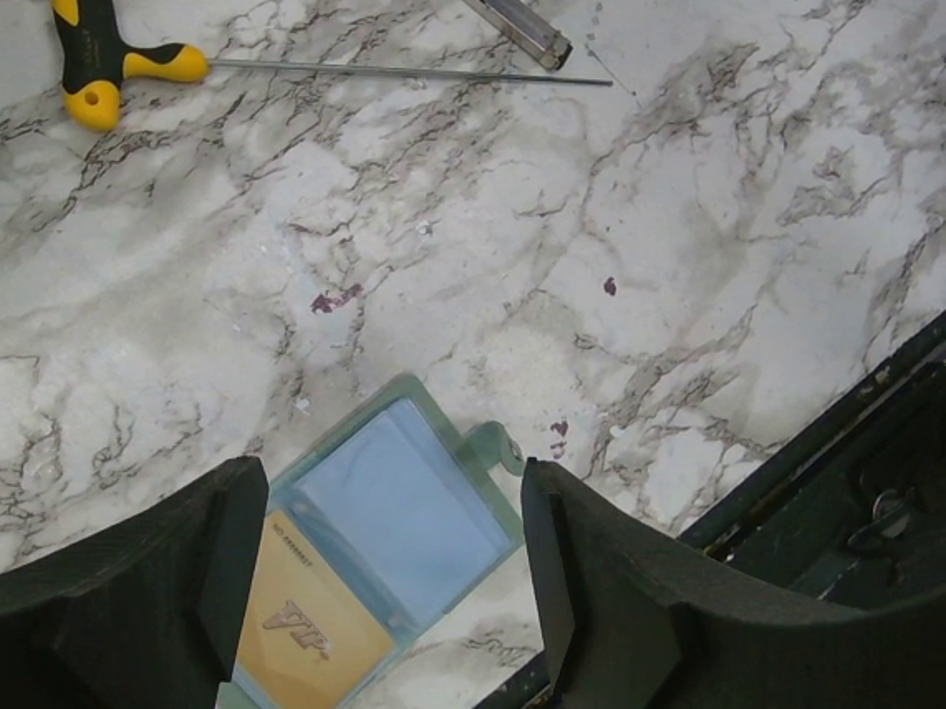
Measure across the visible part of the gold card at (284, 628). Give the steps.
True size ≈ 5.4 cm
Edges: (243, 664), (341, 580)
Apparent size = √((341 - 243)² + (664 - 580)²) = 129 px
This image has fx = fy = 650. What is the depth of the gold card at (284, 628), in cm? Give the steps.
Distance = focal length · true size / apparent size = 650 · 5.4 / 129 = 27.2 cm
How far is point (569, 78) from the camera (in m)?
0.330
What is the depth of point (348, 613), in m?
0.292
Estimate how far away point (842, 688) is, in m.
0.044
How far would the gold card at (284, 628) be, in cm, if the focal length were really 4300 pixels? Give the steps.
Distance = focal length · true size / apparent size = 4300 · 5.4 / 129 = 180.0 cm
